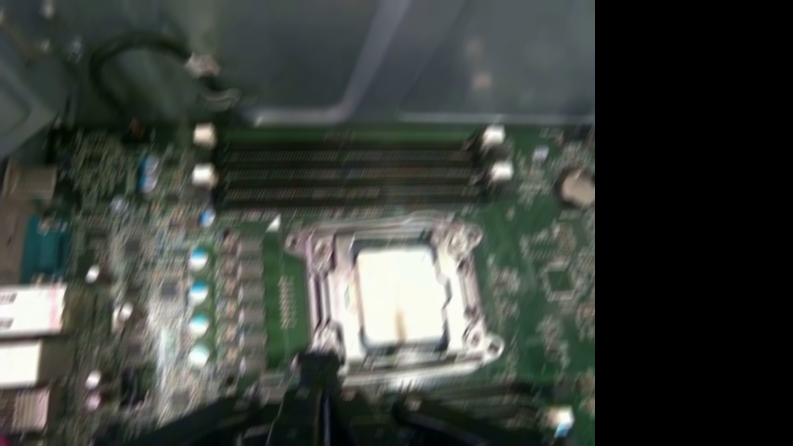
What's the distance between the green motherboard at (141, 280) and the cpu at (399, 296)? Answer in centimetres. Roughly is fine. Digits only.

12

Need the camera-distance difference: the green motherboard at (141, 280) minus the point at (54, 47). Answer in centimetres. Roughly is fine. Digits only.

4

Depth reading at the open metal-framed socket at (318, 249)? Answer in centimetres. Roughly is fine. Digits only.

18

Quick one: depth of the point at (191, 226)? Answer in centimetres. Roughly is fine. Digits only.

18

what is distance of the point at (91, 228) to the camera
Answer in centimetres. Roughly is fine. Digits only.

17

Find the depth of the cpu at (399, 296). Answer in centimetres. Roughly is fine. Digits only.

17

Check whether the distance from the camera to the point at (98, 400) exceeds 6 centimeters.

yes

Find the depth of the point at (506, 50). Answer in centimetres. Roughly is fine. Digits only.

15

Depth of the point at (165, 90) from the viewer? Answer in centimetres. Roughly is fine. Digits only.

16

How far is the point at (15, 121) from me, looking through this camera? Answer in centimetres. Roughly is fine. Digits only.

12

